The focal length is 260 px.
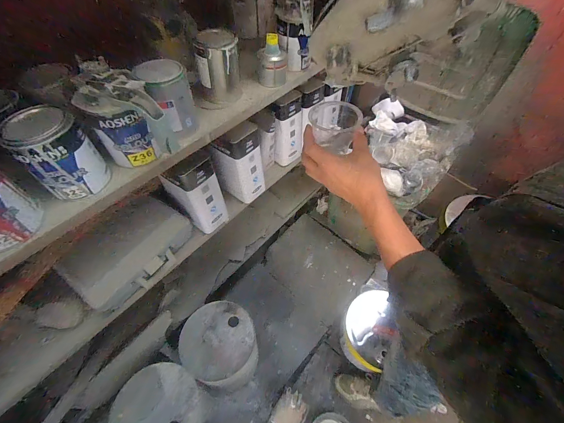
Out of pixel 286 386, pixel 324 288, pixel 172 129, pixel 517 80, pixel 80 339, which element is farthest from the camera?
pixel 324 288

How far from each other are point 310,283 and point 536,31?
1.271m

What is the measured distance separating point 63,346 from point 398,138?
1.298m

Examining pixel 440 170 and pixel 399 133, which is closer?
pixel 440 170

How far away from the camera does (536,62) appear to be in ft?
2.793

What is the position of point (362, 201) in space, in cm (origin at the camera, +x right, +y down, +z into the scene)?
(10.9, -1.3, 35.5)

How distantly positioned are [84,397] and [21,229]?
0.705m

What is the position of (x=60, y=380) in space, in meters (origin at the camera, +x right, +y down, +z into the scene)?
(-0.689, 0.528, 0.786)

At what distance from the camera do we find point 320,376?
3.813 feet

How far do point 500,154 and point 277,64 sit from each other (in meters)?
0.987

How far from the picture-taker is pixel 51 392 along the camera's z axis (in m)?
0.763

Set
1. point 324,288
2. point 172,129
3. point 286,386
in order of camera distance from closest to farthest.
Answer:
point 172,129 < point 286,386 < point 324,288

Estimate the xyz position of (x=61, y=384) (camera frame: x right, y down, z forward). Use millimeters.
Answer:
(-685, 537, 783)

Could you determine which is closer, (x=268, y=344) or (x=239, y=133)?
(x=239, y=133)

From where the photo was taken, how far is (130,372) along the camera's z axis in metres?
0.865

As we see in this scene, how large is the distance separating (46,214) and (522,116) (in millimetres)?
1431

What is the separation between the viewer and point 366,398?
1058mm

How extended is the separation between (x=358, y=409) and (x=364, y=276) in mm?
583

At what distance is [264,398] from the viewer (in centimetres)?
109.2

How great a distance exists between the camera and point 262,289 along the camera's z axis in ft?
4.511

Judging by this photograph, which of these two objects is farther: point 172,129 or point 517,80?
point 517,80

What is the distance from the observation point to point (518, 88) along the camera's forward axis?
3.010 feet

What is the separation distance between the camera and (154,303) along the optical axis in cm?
101.5
